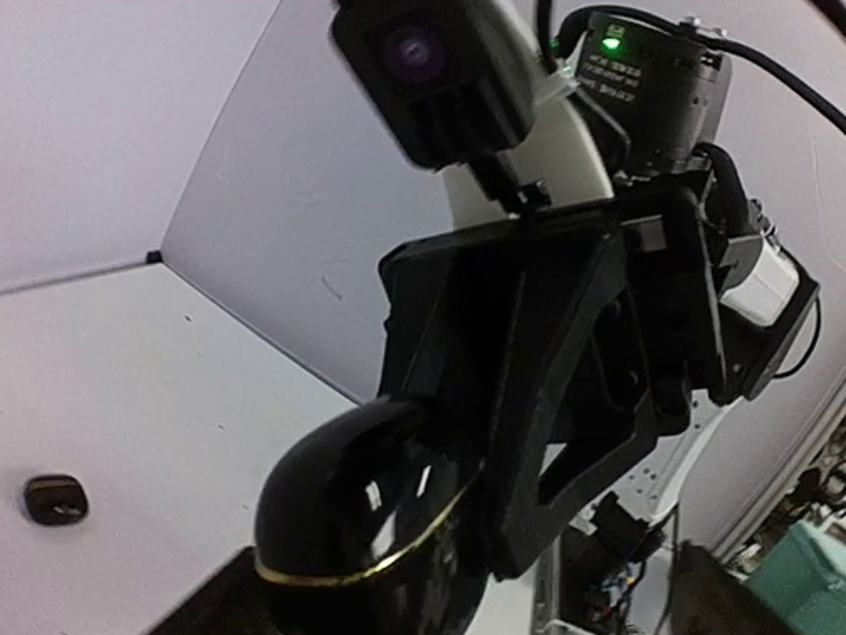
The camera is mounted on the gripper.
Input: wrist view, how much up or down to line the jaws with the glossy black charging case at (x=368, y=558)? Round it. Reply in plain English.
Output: The up/down move of the end effector in its own frame that lines it up with the glossy black charging case at (x=368, y=558) is 0.03m up.
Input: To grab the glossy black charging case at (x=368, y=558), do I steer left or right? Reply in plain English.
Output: With the gripper as reference, the glossy black charging case at (x=368, y=558) sits to the left.
